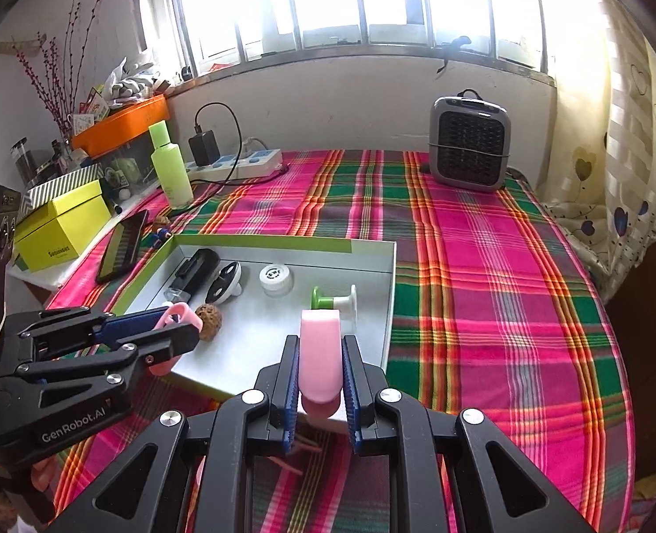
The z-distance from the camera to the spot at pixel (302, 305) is 22.3cm.
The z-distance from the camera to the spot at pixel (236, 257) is 26.9cm.
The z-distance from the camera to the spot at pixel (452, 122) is 29.5cm.
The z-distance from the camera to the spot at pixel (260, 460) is 13.3cm.
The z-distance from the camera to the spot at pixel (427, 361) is 17.3cm.
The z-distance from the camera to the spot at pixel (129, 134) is 42.5cm.
